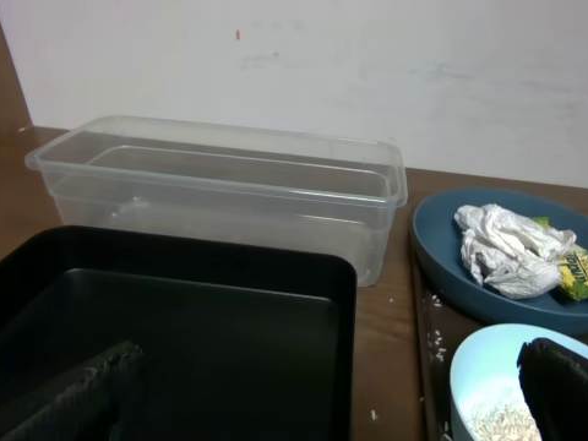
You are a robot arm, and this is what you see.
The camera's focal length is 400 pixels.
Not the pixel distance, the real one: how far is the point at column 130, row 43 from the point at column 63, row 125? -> ~19.4 centimetres
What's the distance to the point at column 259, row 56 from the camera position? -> ~56.4 centimetres
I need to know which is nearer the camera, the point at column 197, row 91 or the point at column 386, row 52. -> the point at column 386, row 52
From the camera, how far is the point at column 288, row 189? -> ~31.4 centimetres
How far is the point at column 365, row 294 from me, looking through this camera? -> ~35.5 centimetres
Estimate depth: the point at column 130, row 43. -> ~59.0 centimetres
